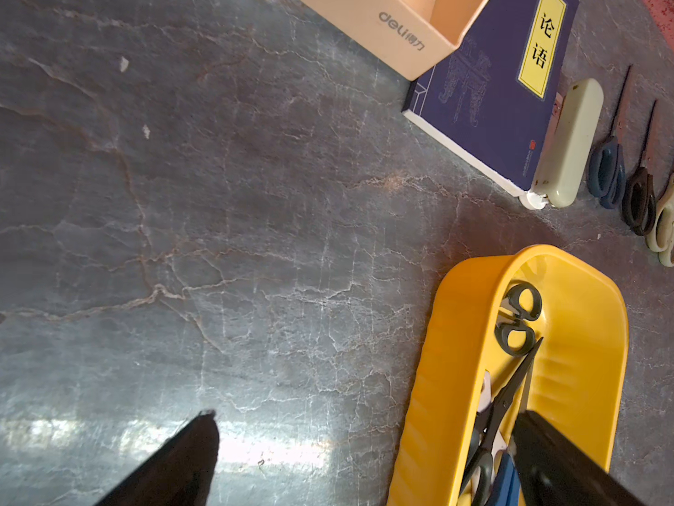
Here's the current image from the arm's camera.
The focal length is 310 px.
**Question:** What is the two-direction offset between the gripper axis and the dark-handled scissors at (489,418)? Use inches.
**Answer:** Right by 3.9 inches, down by 5.3 inches.

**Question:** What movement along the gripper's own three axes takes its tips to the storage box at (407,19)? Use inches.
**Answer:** Right by 0.9 inches, up by 4.7 inches, forward by 5.6 inches.

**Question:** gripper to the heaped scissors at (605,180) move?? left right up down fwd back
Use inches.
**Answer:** Right by 10.2 inches, up by 0.2 inches, forward by 10.6 inches.

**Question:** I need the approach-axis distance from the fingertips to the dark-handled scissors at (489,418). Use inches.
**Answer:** 4.1 inches.

